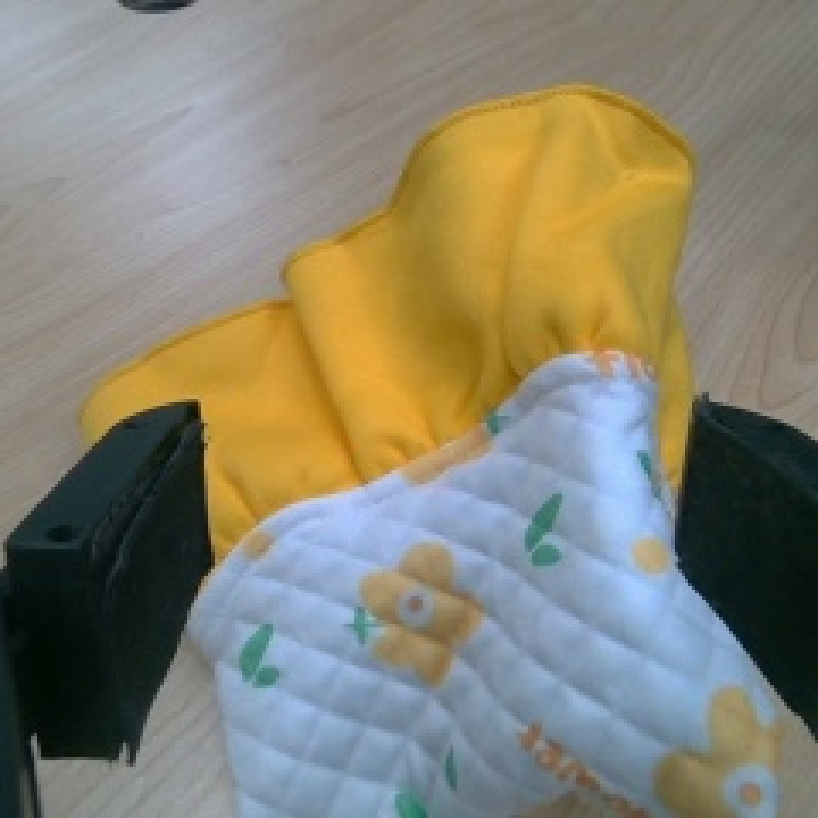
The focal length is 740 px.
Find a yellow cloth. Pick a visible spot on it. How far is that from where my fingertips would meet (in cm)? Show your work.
Where the fingertips would meet: pixel (428, 458), depth ≈ 11.4 cm
Yellow cloth: pixel (506, 270), depth ≈ 16.6 cm
Ahead = object depth - fingertip depth = 16.6 - 11.4 = 5.2 cm
Right of the fingertips ≈ 2.2 cm
Down from the fingertips ≈ -3.9 cm
Distance = √(ahead² + right² + down²) = √(5.2² + 2.2² + (-3.9)²) = 6.9 cm
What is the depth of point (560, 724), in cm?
13.3
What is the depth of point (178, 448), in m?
0.093
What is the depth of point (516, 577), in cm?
14.9
